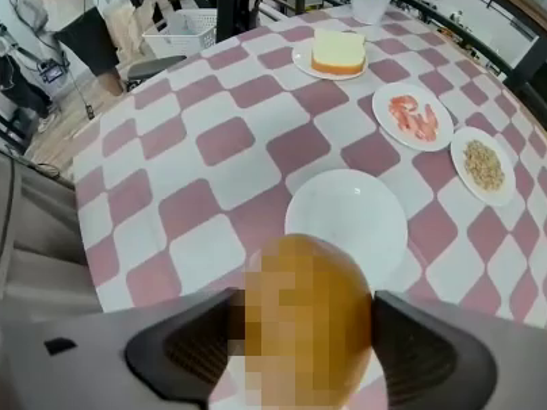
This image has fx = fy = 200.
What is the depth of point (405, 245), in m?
0.238
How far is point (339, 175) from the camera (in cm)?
26.9
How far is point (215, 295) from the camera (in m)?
0.094
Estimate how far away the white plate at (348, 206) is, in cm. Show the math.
Real span ~ 15.6 cm
Edges: (302, 186), (404, 253)
Span in pixels = sqrt((404 - 302)**2 + (253 - 186)**2) = 122 px
Depth = focal length * real span / span in pixels = 200 * 15.6 / 122 = 25.6 cm
